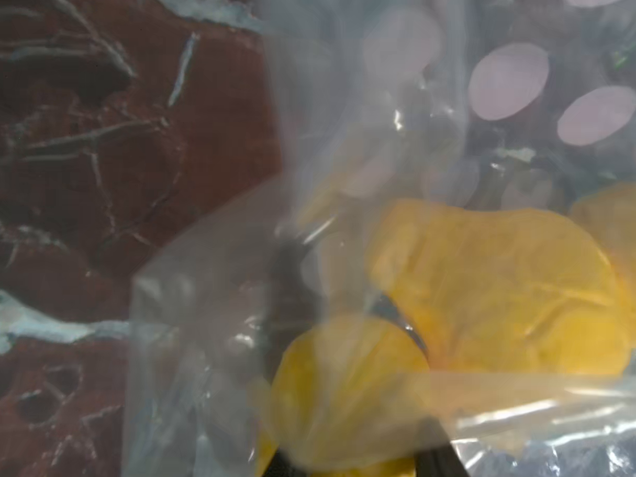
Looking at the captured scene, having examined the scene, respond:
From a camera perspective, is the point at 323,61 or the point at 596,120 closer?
the point at 323,61

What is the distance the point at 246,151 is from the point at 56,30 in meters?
0.058

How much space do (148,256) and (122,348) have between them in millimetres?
34

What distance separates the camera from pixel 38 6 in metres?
0.105

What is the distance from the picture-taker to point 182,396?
14.3 cm

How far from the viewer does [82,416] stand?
139 millimetres

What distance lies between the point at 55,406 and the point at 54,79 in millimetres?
102

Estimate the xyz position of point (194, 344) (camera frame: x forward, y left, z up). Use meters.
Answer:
(0.139, 0.045, -0.037)

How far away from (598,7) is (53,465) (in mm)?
268

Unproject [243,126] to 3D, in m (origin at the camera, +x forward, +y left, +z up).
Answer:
(0.121, 0.024, 0.035)

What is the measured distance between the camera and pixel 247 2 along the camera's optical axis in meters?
0.112

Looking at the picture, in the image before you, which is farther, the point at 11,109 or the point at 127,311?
the point at 127,311

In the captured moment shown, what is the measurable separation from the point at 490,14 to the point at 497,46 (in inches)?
0.43

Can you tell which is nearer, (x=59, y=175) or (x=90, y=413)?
(x=59, y=175)

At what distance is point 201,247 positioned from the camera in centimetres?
13.0

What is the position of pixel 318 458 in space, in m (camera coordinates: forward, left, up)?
(0.082, -0.001, -0.047)

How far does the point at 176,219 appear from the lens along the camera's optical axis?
126mm

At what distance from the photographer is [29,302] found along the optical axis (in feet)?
0.412

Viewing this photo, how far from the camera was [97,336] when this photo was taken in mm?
132

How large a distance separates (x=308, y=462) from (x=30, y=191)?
109 millimetres

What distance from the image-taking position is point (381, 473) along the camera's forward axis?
0.084 meters
